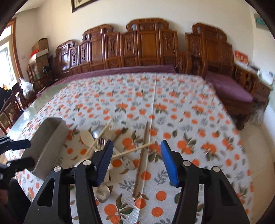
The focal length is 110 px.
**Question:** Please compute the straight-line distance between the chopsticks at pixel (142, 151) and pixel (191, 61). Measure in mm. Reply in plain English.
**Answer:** Close to 674 mm.

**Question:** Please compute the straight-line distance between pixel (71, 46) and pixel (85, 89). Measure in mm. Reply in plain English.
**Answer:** Close to 1387 mm.

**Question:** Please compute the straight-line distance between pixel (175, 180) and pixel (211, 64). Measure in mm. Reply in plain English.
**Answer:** Close to 1439 mm.

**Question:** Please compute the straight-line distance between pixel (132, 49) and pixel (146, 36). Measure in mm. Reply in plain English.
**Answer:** Close to 256 mm.

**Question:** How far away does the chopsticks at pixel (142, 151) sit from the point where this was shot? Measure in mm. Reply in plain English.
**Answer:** The camera is 240 mm from the chopsticks at pixel (142, 151).

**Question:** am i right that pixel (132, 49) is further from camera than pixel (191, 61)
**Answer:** yes

